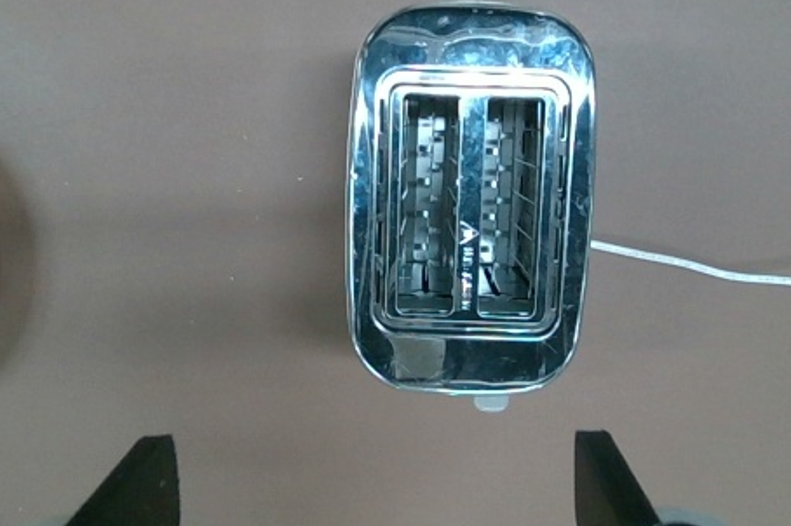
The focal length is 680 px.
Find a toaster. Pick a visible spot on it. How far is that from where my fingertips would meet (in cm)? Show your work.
Where the fingertips would meet: at (376, 444), depth ≈ 16.4 cm
Toaster: at (469, 216), depth ≈ 42.0 cm
Forward = object depth - fingertip depth = 42.0 - 16.4 = 25.6 cm
Right of the fingertips ≈ 4.1 cm
Down from the fingertips ≈ -4.9 cm
Straight-line distance = √(forward² + right² + down²) = √(25.6² + 4.1² + (-4.9)²) = 26.4 cm
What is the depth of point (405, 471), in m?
0.634
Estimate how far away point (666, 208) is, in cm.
60.3
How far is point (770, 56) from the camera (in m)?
0.587
